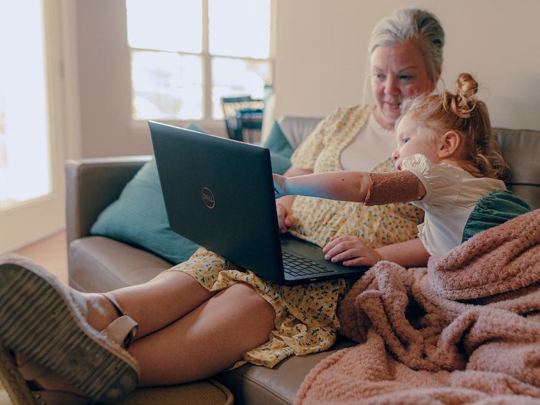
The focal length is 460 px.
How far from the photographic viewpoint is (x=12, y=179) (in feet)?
9.83

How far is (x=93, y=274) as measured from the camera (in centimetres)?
146

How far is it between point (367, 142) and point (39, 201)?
2642 mm

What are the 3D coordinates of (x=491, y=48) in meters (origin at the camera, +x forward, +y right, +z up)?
(1.43, 0.71, 0.49)

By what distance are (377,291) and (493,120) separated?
2.89 feet

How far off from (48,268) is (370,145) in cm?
204

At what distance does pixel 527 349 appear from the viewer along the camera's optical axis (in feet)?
2.09

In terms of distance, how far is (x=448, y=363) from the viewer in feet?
2.56

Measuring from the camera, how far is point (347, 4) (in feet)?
6.34

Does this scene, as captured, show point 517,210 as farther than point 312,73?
No

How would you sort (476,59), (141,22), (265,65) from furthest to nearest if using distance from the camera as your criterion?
(265,65)
(141,22)
(476,59)

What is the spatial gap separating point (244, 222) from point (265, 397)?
31 centimetres

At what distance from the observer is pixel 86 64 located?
4.17 meters

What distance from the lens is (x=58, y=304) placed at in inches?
27.7

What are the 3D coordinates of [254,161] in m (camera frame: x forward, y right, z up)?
(0.75, -0.02, 0.07)

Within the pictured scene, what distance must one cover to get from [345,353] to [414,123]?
52cm

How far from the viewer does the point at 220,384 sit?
2.95 feet

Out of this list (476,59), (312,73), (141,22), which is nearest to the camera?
(476,59)

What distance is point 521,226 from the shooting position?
0.75m

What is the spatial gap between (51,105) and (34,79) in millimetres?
248

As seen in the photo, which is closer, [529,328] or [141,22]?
[529,328]

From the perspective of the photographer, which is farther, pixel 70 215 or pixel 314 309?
pixel 70 215

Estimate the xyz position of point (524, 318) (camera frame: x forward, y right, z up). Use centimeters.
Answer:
(67, 38, -17)
